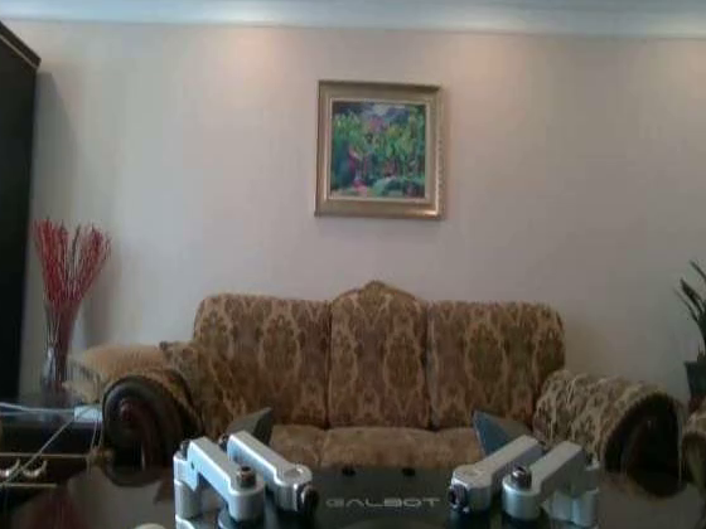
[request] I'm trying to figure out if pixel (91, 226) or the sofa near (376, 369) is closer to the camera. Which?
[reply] The sofa near (376, 369) is closer to the camera.
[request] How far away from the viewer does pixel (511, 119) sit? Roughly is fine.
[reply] Depth: 9 ft.
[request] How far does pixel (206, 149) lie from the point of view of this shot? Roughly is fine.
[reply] About 9 ft from the camera.
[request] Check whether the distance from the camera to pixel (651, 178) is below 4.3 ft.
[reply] no
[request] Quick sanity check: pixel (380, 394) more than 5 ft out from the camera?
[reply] yes
